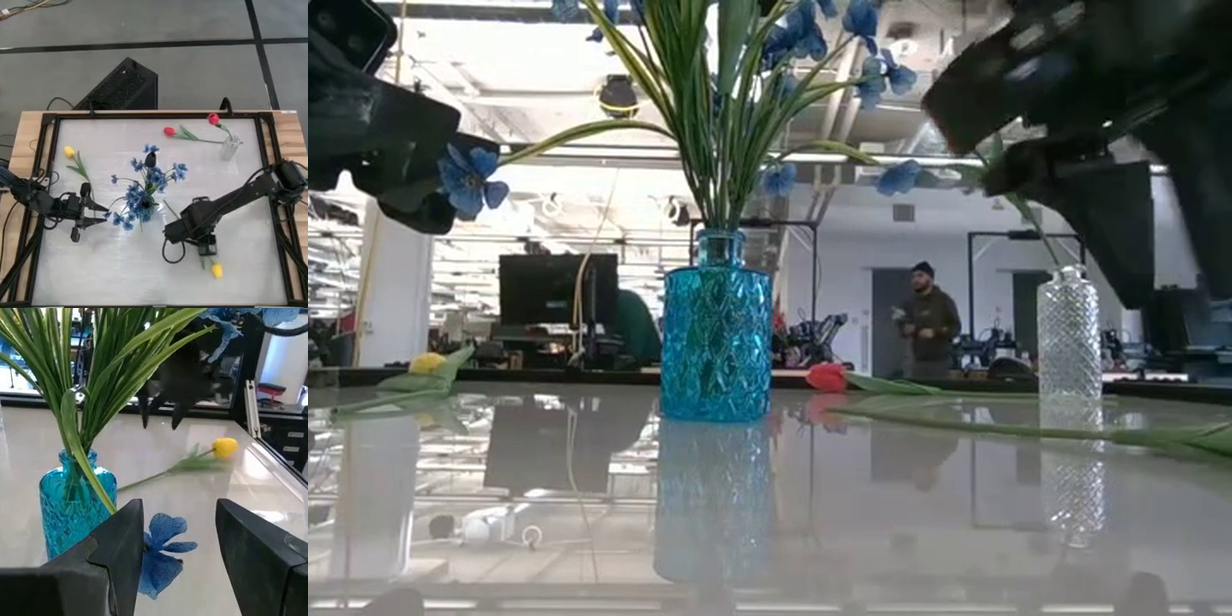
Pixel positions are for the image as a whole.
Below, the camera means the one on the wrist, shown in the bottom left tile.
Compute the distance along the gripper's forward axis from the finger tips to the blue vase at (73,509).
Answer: Approximately 0.101 meters.
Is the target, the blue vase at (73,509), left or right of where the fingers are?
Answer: Left, as far as I can tell.
